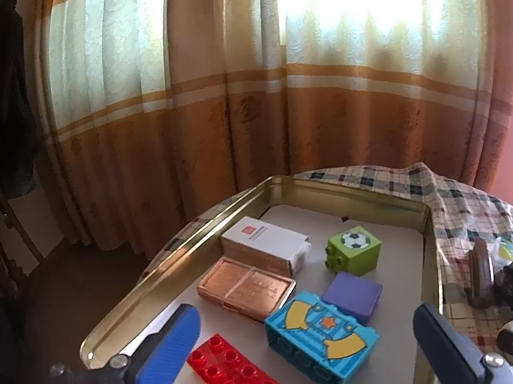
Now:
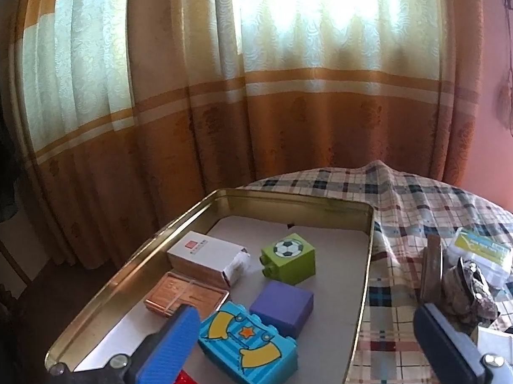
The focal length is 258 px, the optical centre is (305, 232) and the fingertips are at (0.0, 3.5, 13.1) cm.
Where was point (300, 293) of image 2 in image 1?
[370, 285]
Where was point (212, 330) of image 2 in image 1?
[290, 320]
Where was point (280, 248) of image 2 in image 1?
[348, 240]
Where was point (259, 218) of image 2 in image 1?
[312, 209]
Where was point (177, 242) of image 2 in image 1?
[232, 227]
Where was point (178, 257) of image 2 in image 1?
[234, 242]
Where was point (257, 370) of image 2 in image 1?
[344, 361]
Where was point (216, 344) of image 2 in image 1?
[295, 335]
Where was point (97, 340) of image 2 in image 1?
[140, 328]
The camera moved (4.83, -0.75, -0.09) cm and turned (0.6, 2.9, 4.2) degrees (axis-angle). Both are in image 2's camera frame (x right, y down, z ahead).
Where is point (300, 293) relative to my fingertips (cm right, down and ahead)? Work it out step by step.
Same point in image 1: (370, 285)
Lens distortion: small
Corrected for the turn = (370, 285) rotated by (-0.6, -2.9, -4.2) degrees = (360, 283)
Shift in x = 360 − 300 = 60 px
Pixels from centre = 360 − 305 = 55 px
Depth = (focal length × move right − pixels from centre × move ahead) ÷ shift = (258 × 4.83 − 55 × (-0.09)) ÷ 60 = (1246.14 − (-4.95)) ÷ 60 = 1251.09 ÷ 60 = 20.9 cm
Right of the camera = (x − centre x) × depth ÷ focal length = (300 − 305) × 20.9 ÷ 258 = -0.4 cm
Down from the camera = (y − centre y) × depth ÷ focal length = (293 − 232) × 20.9 ÷ 258 = 4.9 cm
Offset = (right, down, depth) − fingertips = (-0.4, 4.9, 20.9) − (0.0, 3.5, 13.1) = (-0.4, 1.4, 7.8) cm
Would closing now pinch that exact spot? no
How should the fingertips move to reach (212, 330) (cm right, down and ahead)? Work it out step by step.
Same point in image 1: (290, 320)
Lens distortion: too large to triangulate
Depth by eye ≈ 15.5 cm
Right of the camera ≈ -6.2 cm
Down from the camera ≈ 6.5 cm
Offset = (right, down, depth) − fingertips = (-6.2, 6.5, 15.5) − (0.0, 3.5, 13.1) = (-6.2, 3.0, 2.4) cm
Would closing now pinch that exact spot? no
